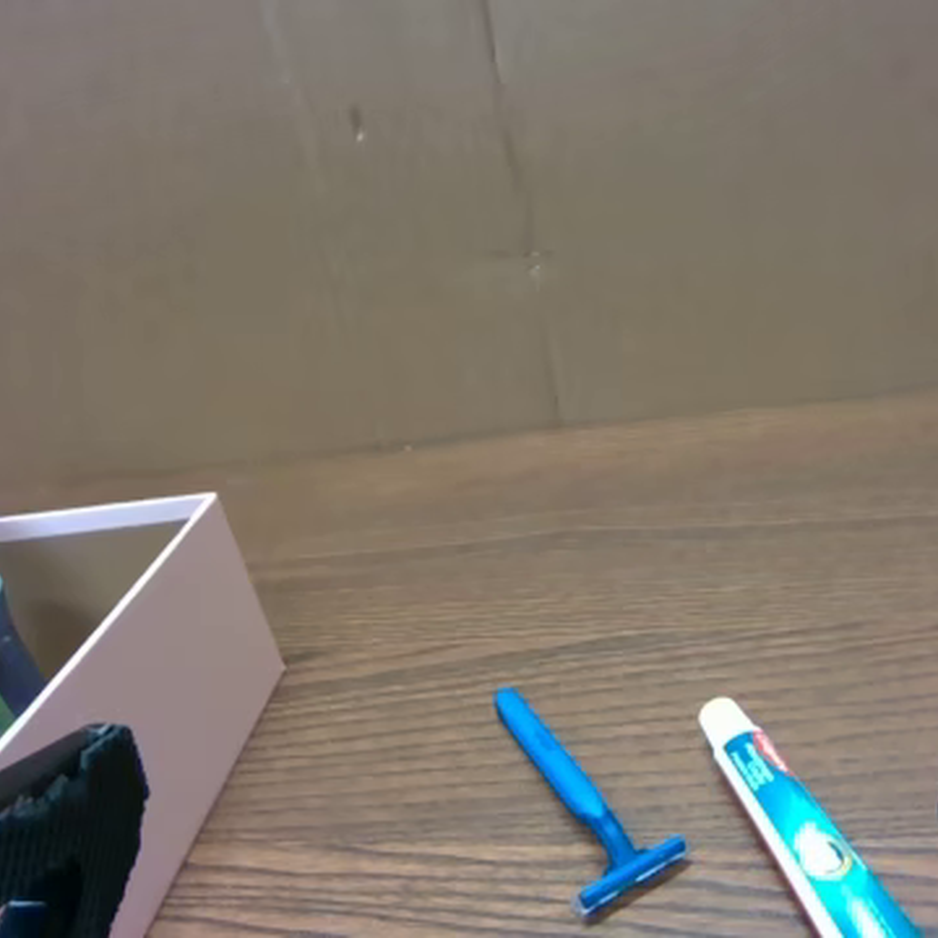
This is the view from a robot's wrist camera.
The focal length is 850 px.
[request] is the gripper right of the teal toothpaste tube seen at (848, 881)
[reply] No.
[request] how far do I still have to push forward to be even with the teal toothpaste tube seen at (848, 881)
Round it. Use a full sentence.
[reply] Along the gripper's pointing direction, the teal toothpaste tube seen at (848, 881) lies ahead of the fingertips by 11 centimeters.
